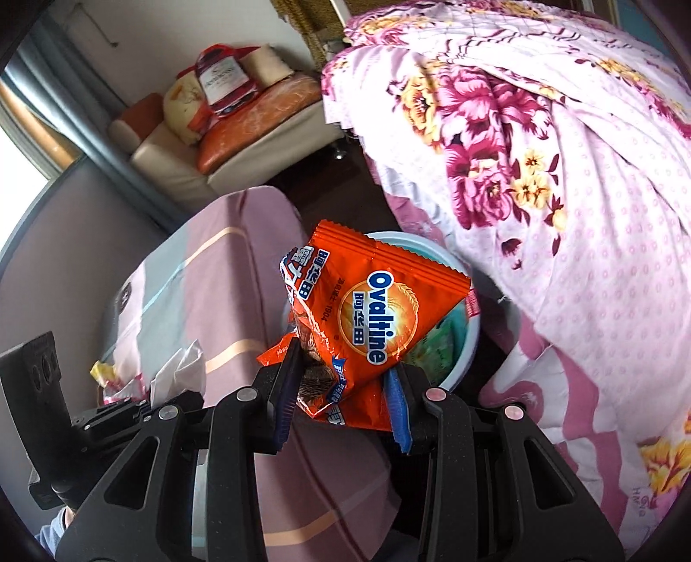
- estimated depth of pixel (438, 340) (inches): 14
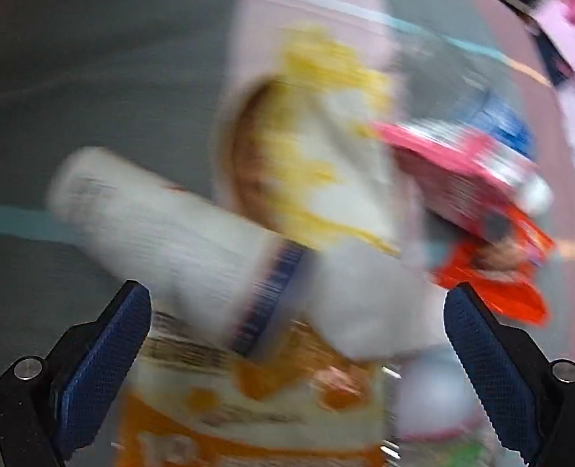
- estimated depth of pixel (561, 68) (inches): 26
